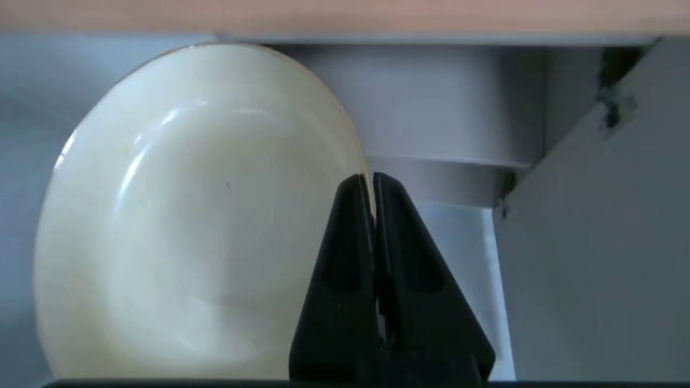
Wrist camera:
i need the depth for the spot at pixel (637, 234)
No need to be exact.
32 cm
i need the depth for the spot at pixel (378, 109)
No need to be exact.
62 cm
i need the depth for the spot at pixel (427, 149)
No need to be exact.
59 cm
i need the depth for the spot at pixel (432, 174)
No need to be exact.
87 cm
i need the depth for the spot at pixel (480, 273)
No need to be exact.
90 cm
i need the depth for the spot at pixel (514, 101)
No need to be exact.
57 cm
